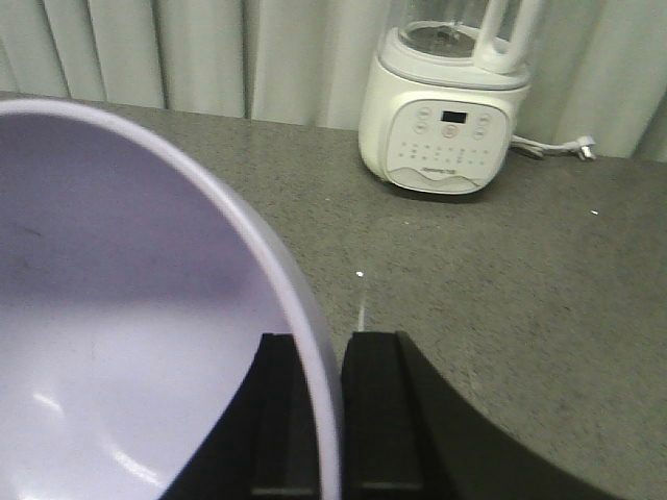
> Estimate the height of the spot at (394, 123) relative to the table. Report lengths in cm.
11.2 centimetres
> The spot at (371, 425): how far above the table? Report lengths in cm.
32.8 centimetres
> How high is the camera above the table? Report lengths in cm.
40.5 centimetres
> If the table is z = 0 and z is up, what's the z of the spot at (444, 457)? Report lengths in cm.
34.1 centimetres
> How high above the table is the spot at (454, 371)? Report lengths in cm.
0.0 centimetres
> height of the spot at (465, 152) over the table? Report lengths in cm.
8.6 centimetres
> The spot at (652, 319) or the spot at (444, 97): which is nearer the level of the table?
The spot at (652, 319)
